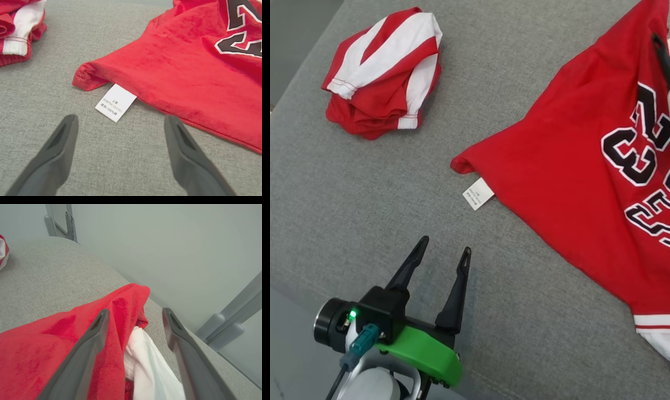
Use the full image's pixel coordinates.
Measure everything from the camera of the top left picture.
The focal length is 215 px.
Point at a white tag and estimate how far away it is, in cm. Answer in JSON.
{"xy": [115, 102], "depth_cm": 20.2}
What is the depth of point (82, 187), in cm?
15.8
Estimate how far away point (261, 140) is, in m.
0.172
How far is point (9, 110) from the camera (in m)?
0.200
